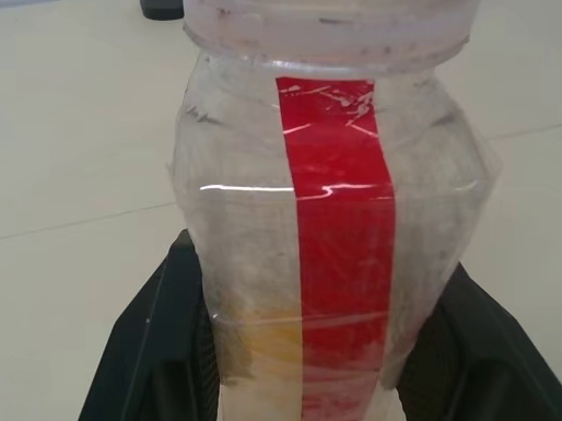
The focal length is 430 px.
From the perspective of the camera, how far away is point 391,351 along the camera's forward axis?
0.219ft

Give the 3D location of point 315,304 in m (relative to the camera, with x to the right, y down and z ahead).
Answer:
(0.005, 0.013, 0.061)

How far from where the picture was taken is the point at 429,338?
0.07 meters

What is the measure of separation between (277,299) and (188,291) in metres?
0.01

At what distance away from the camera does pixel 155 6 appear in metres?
0.42

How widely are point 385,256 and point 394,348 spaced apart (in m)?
0.02

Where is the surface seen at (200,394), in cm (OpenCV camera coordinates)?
(-1.2, 2.7, 6.3)

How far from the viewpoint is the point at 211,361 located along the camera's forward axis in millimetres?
68

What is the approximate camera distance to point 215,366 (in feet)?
0.23

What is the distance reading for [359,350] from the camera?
65 mm

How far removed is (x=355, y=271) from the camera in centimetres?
6.0

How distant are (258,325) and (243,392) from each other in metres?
0.02

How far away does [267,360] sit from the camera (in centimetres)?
6.7

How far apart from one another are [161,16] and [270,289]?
0.44 metres

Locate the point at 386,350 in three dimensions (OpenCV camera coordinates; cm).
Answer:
(1.6, 2.1, 6.6)

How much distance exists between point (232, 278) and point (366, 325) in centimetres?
2.0

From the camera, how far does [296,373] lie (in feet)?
0.22
